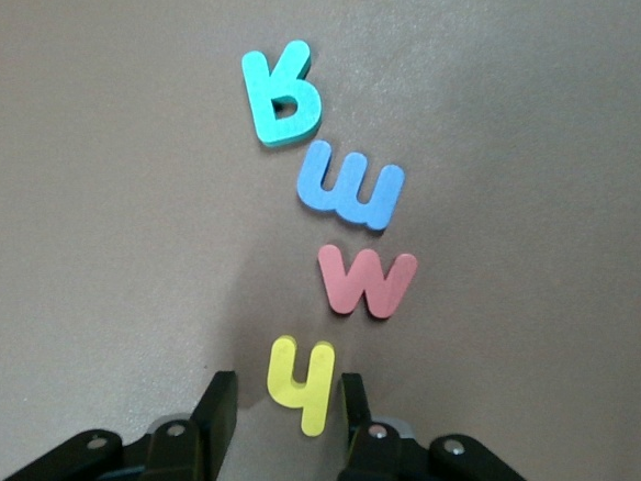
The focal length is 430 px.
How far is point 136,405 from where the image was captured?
16.3cm

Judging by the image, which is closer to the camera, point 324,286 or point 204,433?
point 204,433

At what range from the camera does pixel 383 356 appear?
16.0cm

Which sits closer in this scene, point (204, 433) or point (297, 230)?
point (204, 433)

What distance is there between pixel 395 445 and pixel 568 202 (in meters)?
0.11

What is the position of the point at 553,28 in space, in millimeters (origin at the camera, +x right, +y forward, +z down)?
(87, 160, -79)

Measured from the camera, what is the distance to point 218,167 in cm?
16.3

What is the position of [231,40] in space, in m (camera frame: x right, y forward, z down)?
(-0.034, 0.164, -0.077)

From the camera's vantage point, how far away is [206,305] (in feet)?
0.53

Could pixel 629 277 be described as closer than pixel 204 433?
No

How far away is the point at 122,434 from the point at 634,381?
195 mm

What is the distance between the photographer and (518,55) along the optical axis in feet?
0.53

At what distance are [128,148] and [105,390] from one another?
9.5cm

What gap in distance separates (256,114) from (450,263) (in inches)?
3.56

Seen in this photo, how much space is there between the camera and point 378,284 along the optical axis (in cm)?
15.3

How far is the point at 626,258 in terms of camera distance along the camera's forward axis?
157 mm

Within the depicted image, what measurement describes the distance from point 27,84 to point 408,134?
0.495 ft

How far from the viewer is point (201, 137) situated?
164 millimetres

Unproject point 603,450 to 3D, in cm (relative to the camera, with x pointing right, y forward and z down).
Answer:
(10.5, 15.6, 7.8)

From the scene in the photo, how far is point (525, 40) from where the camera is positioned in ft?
0.53

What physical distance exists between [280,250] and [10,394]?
122 millimetres
